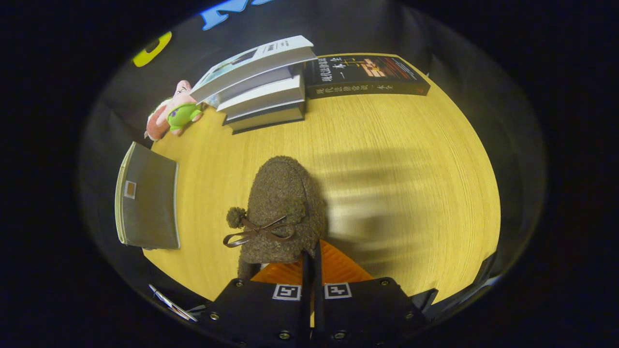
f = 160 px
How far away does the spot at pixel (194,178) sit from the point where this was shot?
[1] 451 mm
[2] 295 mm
2

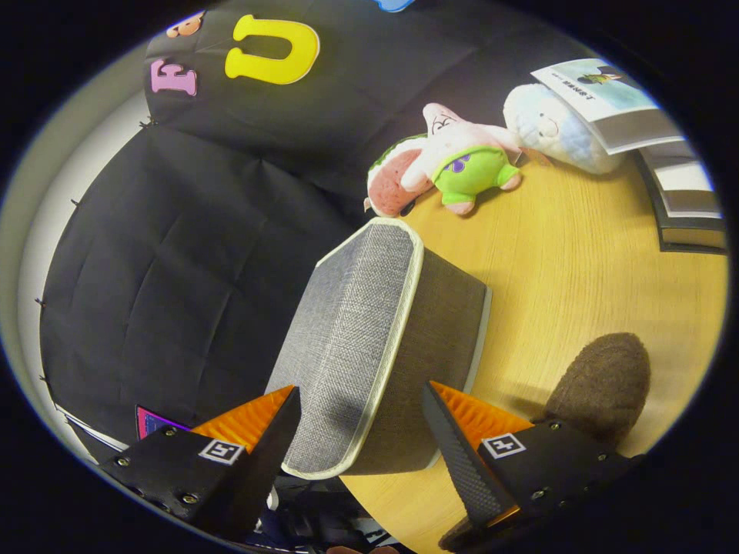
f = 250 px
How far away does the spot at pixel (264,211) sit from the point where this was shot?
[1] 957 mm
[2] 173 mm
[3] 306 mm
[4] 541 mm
1

